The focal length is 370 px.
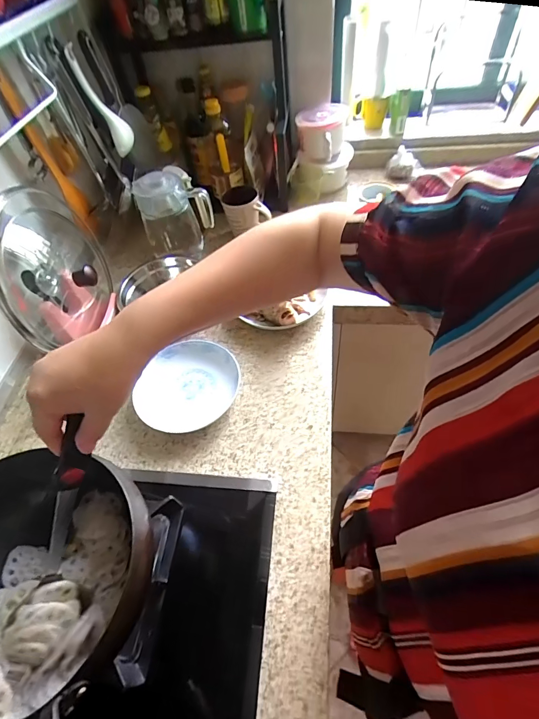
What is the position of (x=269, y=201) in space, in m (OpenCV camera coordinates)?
(-0.001, -0.462, 1.084)

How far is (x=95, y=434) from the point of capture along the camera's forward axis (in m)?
0.33

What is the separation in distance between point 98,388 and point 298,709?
1.501 feet

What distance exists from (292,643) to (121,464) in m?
0.39

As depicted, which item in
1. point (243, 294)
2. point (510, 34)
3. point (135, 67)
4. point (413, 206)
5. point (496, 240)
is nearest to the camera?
point (496, 240)

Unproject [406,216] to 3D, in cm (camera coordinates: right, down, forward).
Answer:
(9.9, -10.3, 26.6)

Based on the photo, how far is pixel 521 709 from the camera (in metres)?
0.17

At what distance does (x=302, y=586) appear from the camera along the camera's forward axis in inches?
20.41

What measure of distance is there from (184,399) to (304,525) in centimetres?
31.5

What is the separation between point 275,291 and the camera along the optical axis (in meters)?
0.35

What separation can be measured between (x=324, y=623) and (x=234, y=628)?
11.96 inches

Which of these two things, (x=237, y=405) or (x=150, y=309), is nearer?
(x=150, y=309)

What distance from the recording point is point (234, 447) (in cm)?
64.9

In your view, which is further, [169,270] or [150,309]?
[169,270]

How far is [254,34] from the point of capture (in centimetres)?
76.4

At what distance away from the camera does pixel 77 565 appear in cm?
47.4

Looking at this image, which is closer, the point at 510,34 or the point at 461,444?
the point at 461,444

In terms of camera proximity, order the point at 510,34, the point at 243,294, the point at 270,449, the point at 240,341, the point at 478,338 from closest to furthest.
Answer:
the point at 478,338
the point at 243,294
the point at 270,449
the point at 240,341
the point at 510,34

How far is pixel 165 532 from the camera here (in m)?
0.59

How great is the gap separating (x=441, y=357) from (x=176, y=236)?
77.2 centimetres

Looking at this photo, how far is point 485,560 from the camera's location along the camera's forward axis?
19.4 cm

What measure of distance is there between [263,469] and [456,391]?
1.471 feet

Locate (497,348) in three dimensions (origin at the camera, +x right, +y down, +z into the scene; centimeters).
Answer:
(13.0, -0.6, 21.1)
